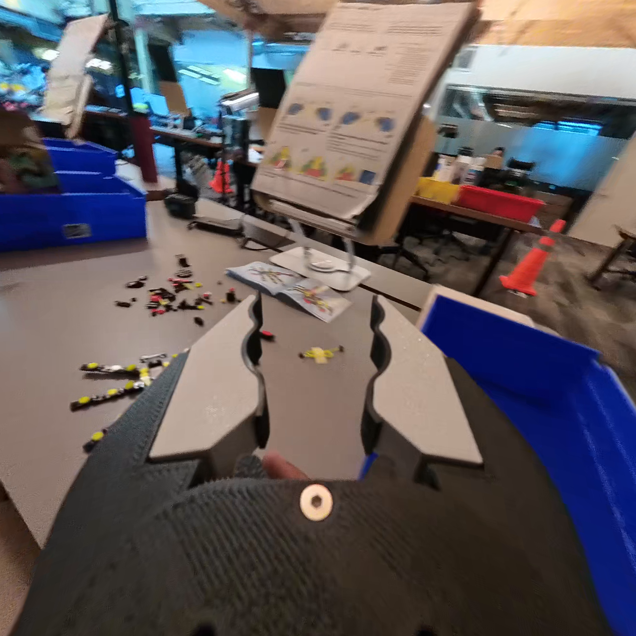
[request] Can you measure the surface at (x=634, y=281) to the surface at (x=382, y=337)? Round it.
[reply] roughly 5.6 m
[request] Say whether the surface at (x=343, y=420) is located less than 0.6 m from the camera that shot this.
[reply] yes
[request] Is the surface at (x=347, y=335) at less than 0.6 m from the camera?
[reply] yes
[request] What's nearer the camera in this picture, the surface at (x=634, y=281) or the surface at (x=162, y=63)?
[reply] the surface at (x=162, y=63)
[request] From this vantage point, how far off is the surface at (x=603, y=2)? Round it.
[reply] roughly 3.8 m
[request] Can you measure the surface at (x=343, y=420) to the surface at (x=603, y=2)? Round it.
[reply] roughly 7.1 m
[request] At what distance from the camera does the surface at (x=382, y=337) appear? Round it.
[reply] roughly 0.1 m
